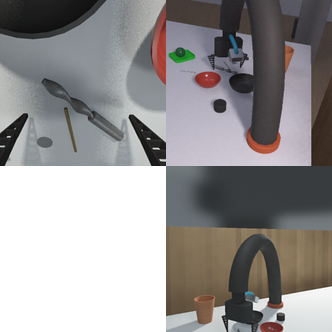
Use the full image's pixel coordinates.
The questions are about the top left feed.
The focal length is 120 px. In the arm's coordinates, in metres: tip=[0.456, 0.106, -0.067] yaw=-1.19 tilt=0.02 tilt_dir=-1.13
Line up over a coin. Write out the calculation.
Coin: pixel (44, 142)
Going straight down, the gripper lands at: (77, 108)
Offset right in the picture ≈ -0.045 m
Offset up in the picture ≈ -0.058 m
Picture right, in the arm's axes = (cos(yaw), sin(yaw)) = (cos(-1.19), sin(-1.19)) = (0.372, -0.928)
Picture up, in the arm's axes = (-sin(yaw), cos(yaw)) = (0.928, 0.372)
Move = offset right × picture right + offset up × picture up = -0.045 × (0.372, -0.928) + (-0.058) × (0.928, 0.372) = (-0.071, 0.020) m
Target = tip + move = (0.456, 0.106) + (-0.071, 0.020) = (0.385, 0.126) m
Length of the move = √((-0.071)² + 0.020²) = 0.074 m
Lined up to begin with (within 0.02 m)? 0.074 ≥ 0.02, so no
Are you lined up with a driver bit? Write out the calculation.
Driver bit: pixel (70, 129)
Going straight down, the gripper lands at: (77, 108)
Offset right in the picture ≈ -0.009 m
Offset up in the picture ≈ -0.030 m
Picture right, in the arm's axes = (cos(yaw), sin(yaw)) = (cos(-1.19), sin(-1.19)) = (0.372, -0.928)
Picture up, in the arm's axes = (-sin(yaw), cos(yaw)) = (0.928, 0.372)
Move = offset right × picture right + offset up × picture up = -0.009 × (0.372, -0.928) + (-0.030) × (0.928, 0.372) = (-0.031, -0.003) m
Target = tip + move = (0.456, 0.106) + (-0.031, -0.003) = (0.425, 0.103) m
Length of the move = √((-0.031)² + (-0.003)²) = 0.031 m
Lined up (within 0.02 m)? 0.031 ≥ 0.02, so no
